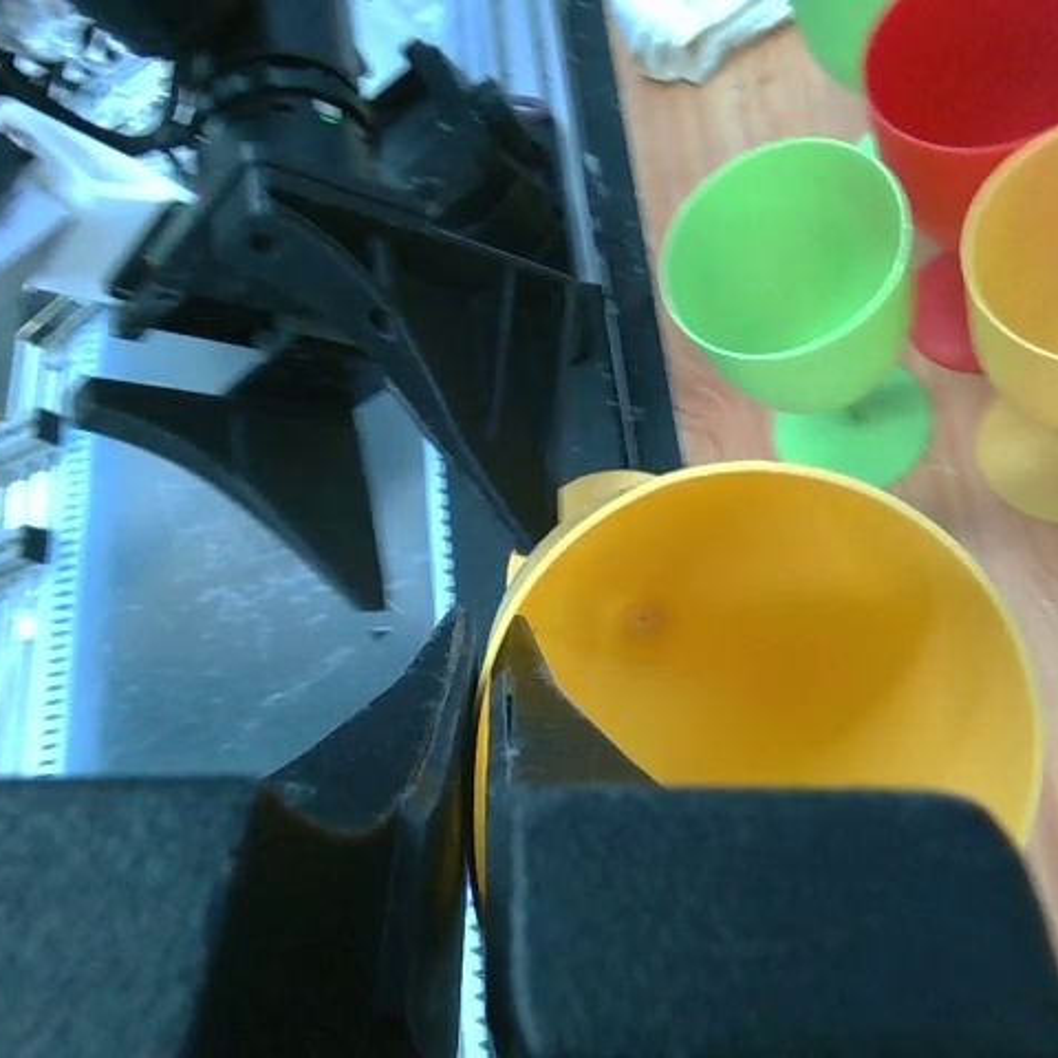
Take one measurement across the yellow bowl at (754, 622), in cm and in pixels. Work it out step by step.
True span ≈ 7.7 cm
Edge pixels: (480, 677), (1021, 644)
Apparent span = √((1021 − 480)² + (677 − 644)²) = 542 px
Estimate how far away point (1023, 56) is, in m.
0.311
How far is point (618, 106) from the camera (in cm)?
56.8
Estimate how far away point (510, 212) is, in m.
0.493
